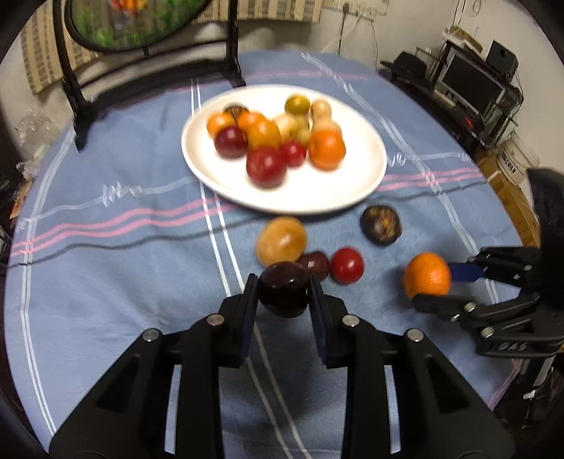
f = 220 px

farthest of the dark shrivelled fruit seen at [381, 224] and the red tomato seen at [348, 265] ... The dark shrivelled fruit.
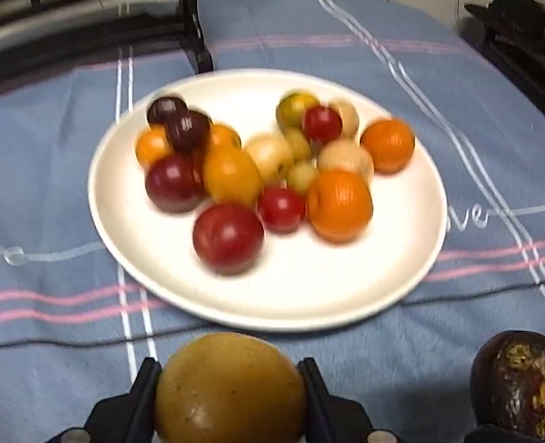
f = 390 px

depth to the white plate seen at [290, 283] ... 9.3 inches.
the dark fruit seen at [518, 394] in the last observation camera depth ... 3.7 inches.
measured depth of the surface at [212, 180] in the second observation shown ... 9.5 inches.
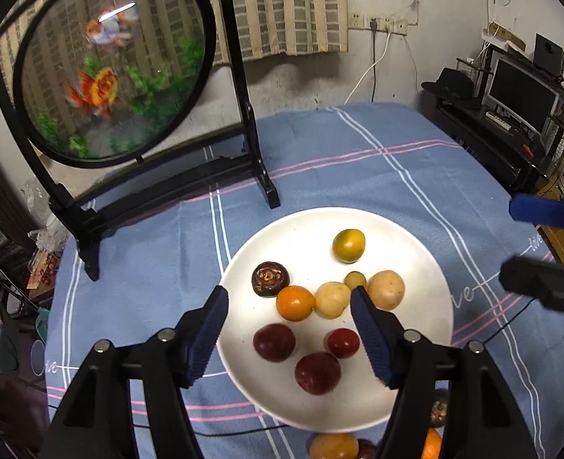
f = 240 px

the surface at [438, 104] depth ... 33.7 inches.
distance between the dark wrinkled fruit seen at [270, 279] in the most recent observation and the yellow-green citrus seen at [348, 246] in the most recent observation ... 3.7 inches.
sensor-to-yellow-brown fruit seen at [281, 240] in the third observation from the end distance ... 6.4 inches.
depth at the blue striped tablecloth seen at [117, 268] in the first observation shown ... 6.4 inches.
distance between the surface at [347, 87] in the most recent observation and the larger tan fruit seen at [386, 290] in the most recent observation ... 40.0 inches.
